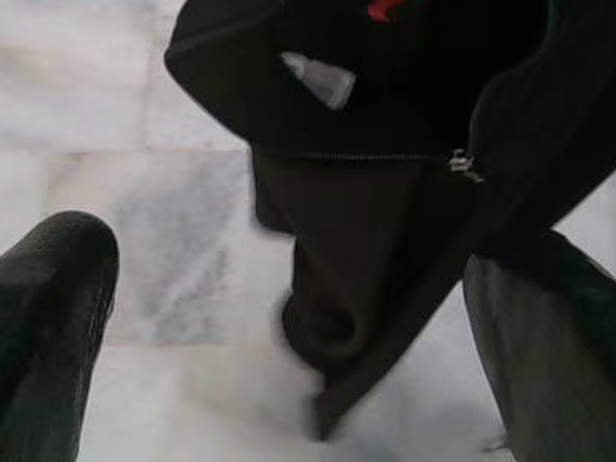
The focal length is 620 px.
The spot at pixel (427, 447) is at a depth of 66 centimetres.
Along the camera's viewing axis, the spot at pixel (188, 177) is 75 centimetres out.
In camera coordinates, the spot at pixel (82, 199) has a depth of 73 centimetres.
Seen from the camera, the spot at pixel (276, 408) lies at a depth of 67 centimetres.
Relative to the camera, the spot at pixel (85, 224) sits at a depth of 10 centimetres.
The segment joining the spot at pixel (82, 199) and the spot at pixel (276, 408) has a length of 34 centimetres.
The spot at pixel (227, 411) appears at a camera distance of 68 centimetres.
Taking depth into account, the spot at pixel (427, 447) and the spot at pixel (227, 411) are 22 centimetres apart.
